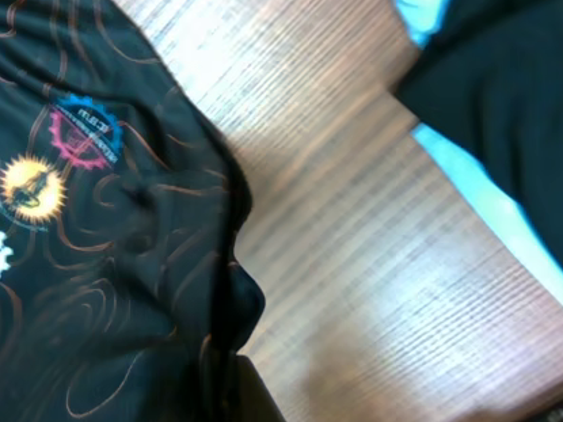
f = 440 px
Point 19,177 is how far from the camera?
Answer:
That's 230 millimeters.
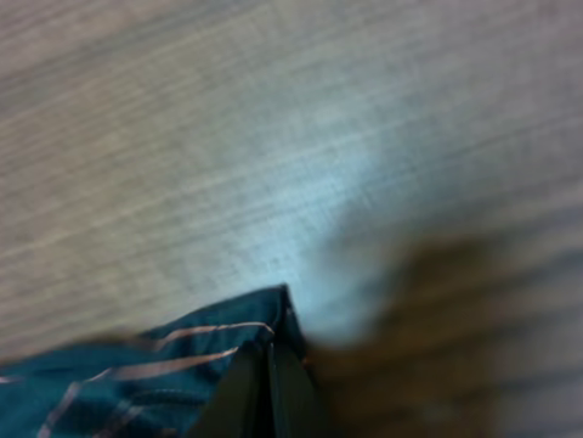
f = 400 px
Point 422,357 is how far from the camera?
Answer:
That's 96 millimeters.
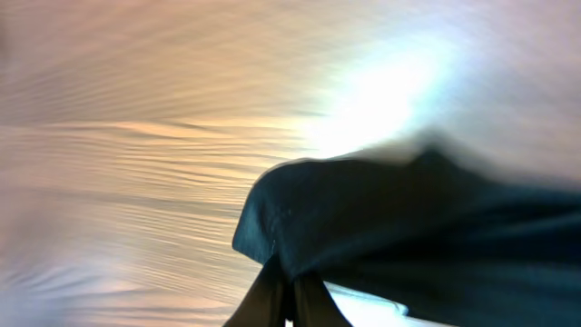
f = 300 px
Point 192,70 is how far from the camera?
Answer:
That's 255 millimeters.
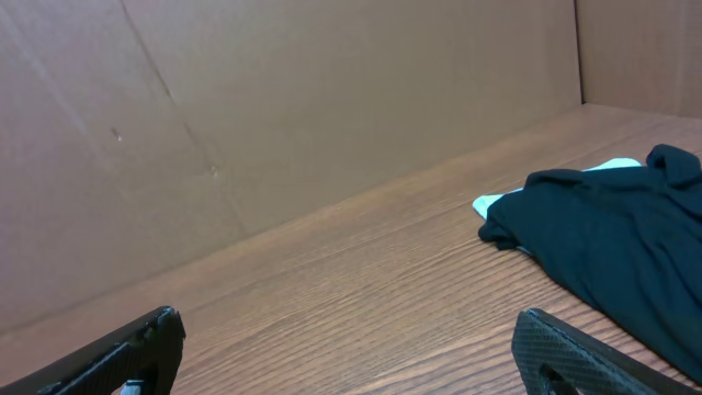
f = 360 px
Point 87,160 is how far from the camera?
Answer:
That's 544 millimeters.
